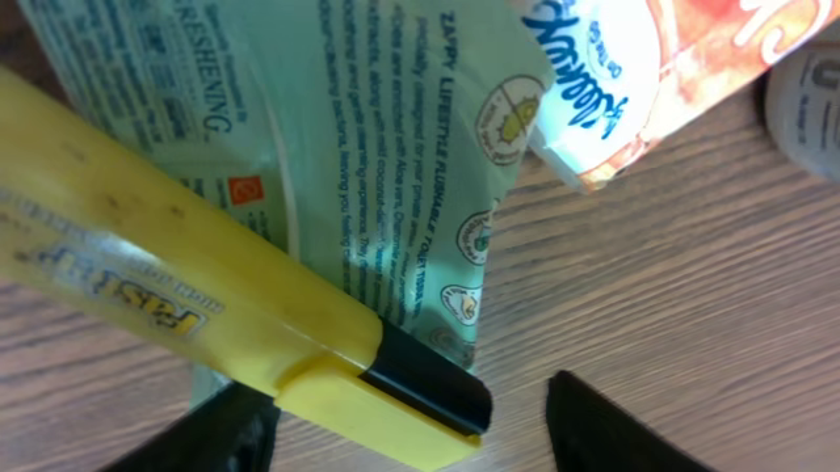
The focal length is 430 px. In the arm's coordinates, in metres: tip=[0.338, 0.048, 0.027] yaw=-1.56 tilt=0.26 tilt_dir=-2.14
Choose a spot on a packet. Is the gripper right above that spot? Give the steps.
Packet: at (651, 58)
Where the gripper would land: (415, 390)
Error right in the image ≈ 0.041 m
Error up in the image ≈ 0.068 m
Image right, in the arm's axes = (cos(yaw), sin(yaw)) = (cos(-1.56), sin(-1.56)) = (0.011, -1.000)
Image up, in the arm's axes = (-sin(yaw), cos(yaw)) = (1.000, 0.011)
Move = error right × image right + error up × image up = 0.041 × (0.011, -1.000) + 0.068 × (1.000, 0.011) = (0.068, -0.040) m
Target = tip + move = (0.338, 0.048) + (0.068, -0.040) = (0.406, 0.008) m
Distance to move = √(0.068² + (-0.040)²) = 0.079 m
Lined up (within 0.02 m)? 0.079 ≥ 0.02, so no
